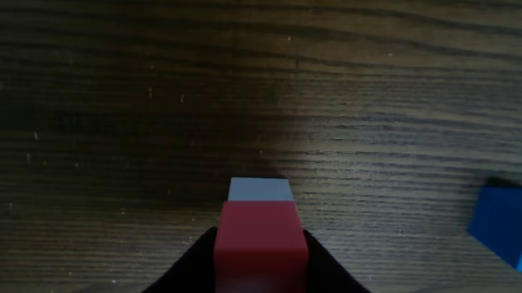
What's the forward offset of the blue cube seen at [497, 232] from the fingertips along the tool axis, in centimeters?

2.3 centimeters.

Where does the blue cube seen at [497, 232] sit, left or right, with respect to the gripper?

Right.

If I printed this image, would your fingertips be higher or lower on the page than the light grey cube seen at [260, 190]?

Lower.

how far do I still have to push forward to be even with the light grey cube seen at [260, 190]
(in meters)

0.020 meters.

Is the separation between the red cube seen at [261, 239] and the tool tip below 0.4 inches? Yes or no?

No.

